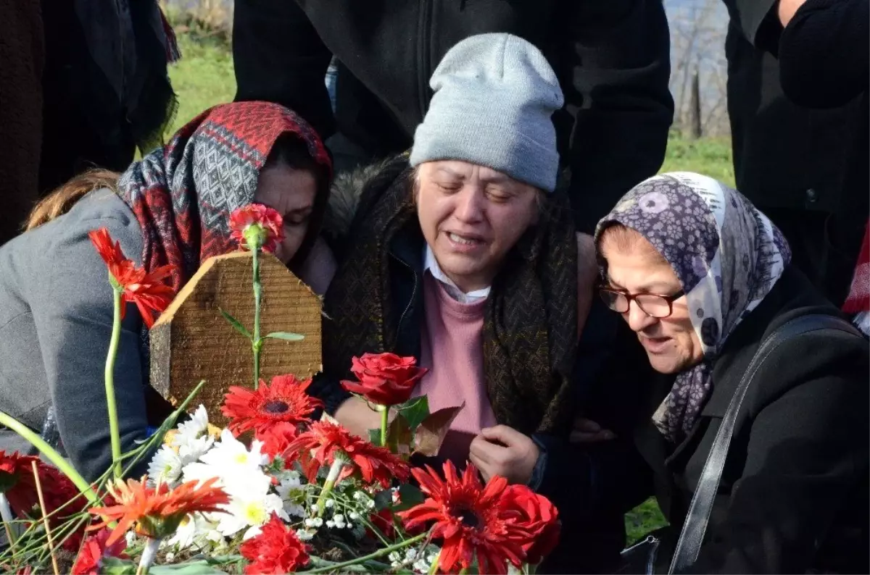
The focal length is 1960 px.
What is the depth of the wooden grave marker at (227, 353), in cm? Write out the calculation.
Edge pixels: (225, 253), (224, 426)
Actual size across the line of sight ≈ 15.0 cm
Size in the image = √((225 − 224)² + (426 − 253)²) = 173 px
Distance from the camera = focal length × actual size ÷ size in the image = 1960 × 15.0 ÷ 173 = 169.9 cm
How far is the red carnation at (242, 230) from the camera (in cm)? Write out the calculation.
Edge pixels: (228, 226), (283, 226)
Actual size across the line of sight ≈ 4.8 cm
Size in the image = 283 − 228 = 55 px
Distance from the camera = focal length × actual size ÷ size in the image = 1960 × 4.8 ÷ 55 = 171.1 cm
